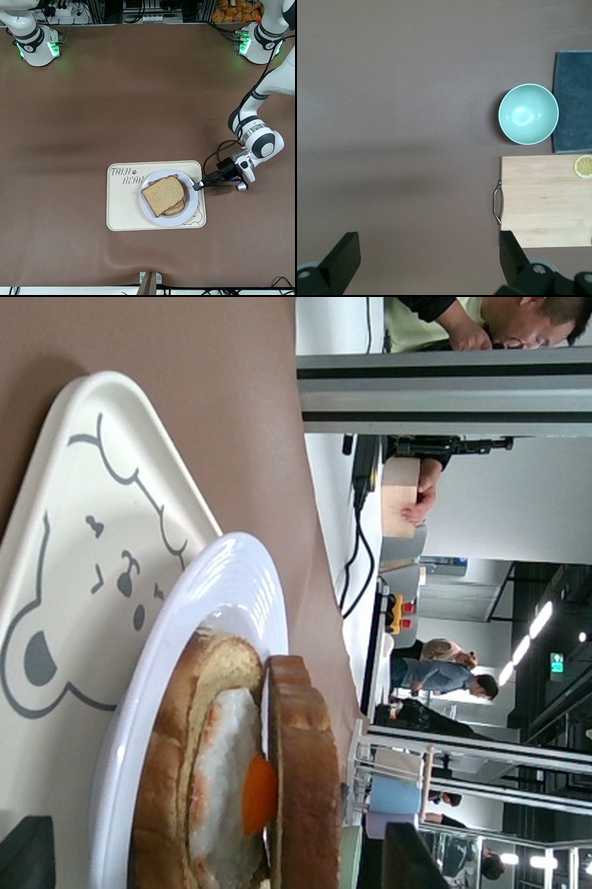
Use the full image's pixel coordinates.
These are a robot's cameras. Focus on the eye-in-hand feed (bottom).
From the wrist camera, does the egg-topped bread slice at (190, 819) show up left or right of the gripper? left
